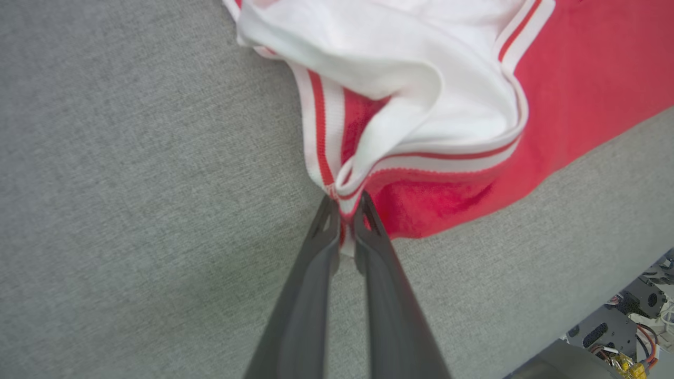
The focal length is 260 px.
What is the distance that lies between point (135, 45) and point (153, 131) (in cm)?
3.8

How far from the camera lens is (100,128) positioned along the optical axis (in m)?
0.107

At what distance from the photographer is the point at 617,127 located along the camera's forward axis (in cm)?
14.2

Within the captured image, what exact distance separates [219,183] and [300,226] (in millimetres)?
41

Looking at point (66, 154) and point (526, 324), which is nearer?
point (66, 154)

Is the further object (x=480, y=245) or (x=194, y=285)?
(x=480, y=245)

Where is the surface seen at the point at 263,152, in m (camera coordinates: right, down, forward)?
(-0.033, -0.013, 0.117)

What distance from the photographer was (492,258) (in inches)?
5.60

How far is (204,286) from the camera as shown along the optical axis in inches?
4.61

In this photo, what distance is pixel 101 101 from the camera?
0.350 feet

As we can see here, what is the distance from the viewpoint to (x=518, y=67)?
12.4 centimetres

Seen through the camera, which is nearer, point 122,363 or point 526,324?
point 122,363

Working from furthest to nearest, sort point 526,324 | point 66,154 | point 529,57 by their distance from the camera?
1. point 526,324
2. point 529,57
3. point 66,154

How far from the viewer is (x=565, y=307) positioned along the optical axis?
16.2cm

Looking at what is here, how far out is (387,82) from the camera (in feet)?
0.302

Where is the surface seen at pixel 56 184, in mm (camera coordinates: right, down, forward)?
(-121, 2, 105)

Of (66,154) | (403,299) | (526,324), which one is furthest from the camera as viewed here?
(526,324)

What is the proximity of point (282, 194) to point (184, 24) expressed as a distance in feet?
0.283

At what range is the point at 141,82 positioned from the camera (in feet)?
0.356

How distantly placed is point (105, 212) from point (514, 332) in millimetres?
232

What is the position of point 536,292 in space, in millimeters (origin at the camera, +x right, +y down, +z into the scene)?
(124, 69, 154)

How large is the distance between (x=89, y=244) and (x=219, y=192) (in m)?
0.061

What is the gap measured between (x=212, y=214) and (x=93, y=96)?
0.071 metres
